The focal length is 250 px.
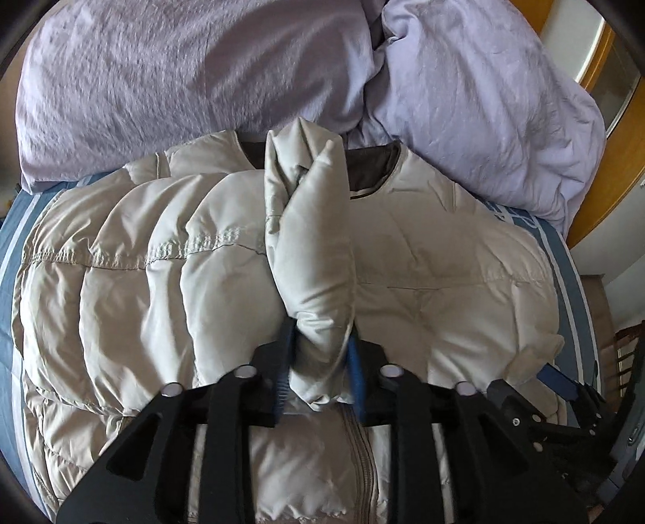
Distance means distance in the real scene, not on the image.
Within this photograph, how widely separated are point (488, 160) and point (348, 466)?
344mm

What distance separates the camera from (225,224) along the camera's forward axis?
135 millimetres

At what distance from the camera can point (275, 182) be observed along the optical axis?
10.1cm

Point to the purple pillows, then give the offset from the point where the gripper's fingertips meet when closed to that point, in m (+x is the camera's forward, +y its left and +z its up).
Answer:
(194, 77), offset (0.038, 0.124, 0.214)

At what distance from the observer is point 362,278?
165 millimetres

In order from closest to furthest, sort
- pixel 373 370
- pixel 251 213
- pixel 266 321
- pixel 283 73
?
1. pixel 373 370
2. pixel 266 321
3. pixel 251 213
4. pixel 283 73

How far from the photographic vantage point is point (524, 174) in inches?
9.99

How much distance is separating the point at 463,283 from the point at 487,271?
0.026m

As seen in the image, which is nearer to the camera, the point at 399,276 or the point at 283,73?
the point at 399,276

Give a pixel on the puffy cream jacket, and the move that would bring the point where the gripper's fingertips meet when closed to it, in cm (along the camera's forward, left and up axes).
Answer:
(169,282), offset (-0.8, 8.6, 2.3)

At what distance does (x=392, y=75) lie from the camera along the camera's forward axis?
213 millimetres

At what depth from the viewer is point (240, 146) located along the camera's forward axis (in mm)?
233

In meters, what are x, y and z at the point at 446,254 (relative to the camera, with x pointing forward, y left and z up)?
(0.190, -0.103, 0.007)

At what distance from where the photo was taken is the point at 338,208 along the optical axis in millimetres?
96

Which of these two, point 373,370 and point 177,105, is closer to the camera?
point 373,370

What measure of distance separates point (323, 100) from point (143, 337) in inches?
10.66

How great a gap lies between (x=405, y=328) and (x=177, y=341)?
136 millimetres

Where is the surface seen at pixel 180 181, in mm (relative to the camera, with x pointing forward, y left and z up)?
(164, 109, 62)

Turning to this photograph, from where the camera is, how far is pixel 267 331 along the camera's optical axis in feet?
0.379
